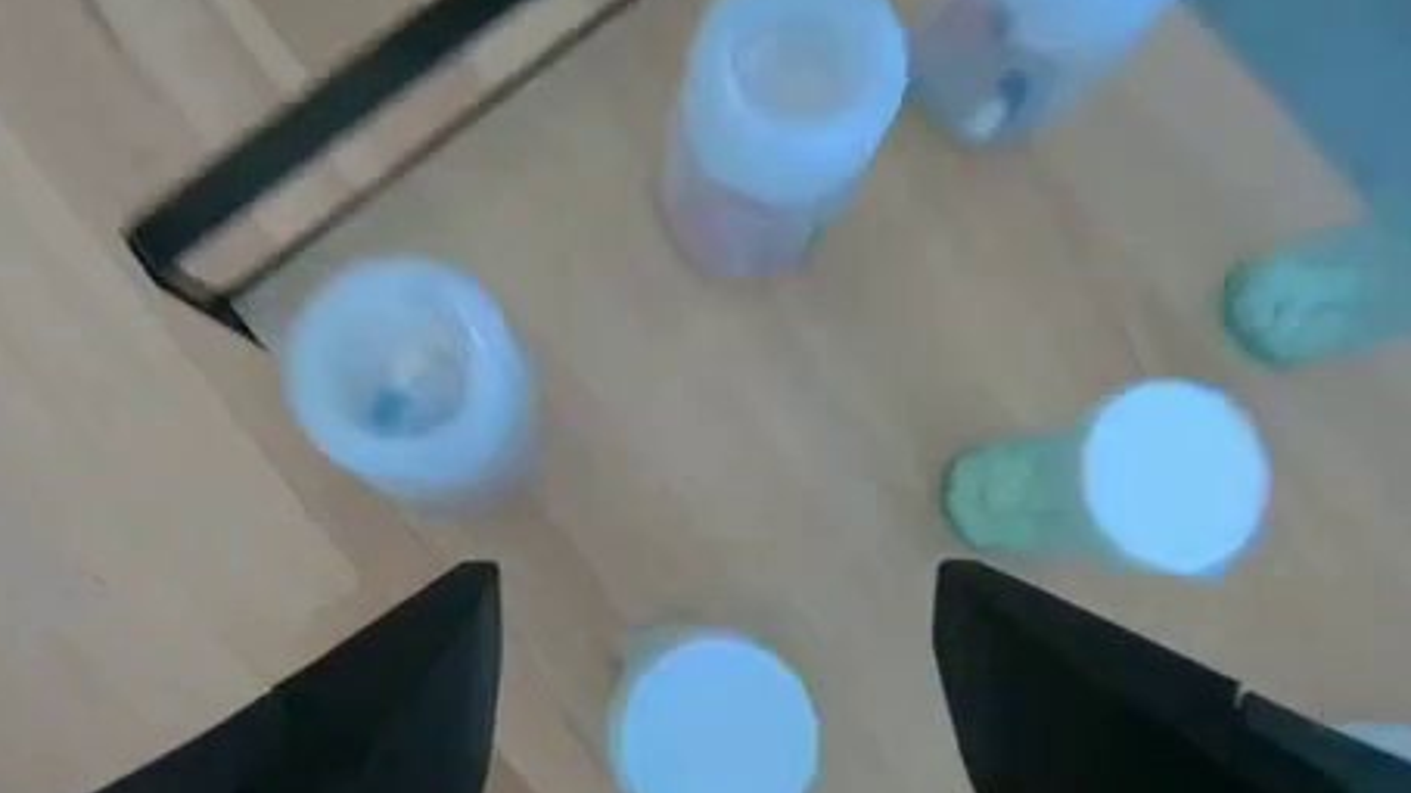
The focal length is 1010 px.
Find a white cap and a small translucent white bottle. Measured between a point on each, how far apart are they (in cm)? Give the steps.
White cap: pixel (1176, 464), depth ~ 13.8 cm
Small translucent white bottle: pixel (790, 97), depth ~ 14.6 cm
Difference across the image ~ 7.5 cm
Depth difference = 14.6 - 13.8 = 0.8 cm
Distance = sqrt(difference across the image**2 + depth difference**2) = sqrt(7.5**2 + 0.8**2) = 7.5 cm
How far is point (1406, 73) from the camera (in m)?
1.308
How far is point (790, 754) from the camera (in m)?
0.132
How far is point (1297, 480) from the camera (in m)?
0.201
